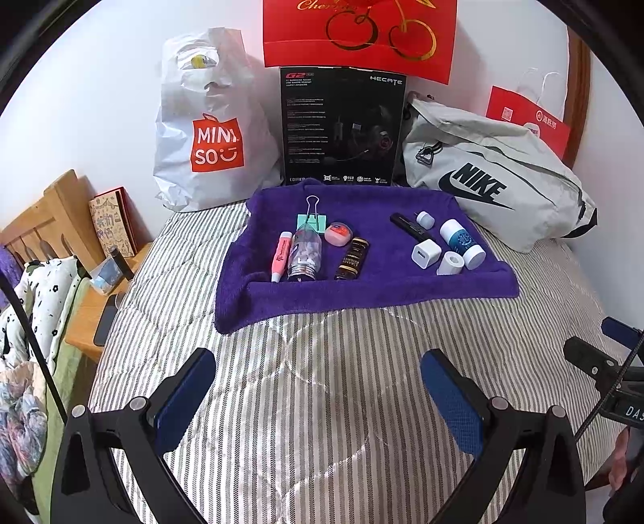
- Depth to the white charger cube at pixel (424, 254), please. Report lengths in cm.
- About 29.4 centimetres.
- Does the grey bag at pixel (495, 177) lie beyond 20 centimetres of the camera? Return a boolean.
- True
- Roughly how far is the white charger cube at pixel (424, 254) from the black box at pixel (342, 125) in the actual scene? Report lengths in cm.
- 26.1 centimetres
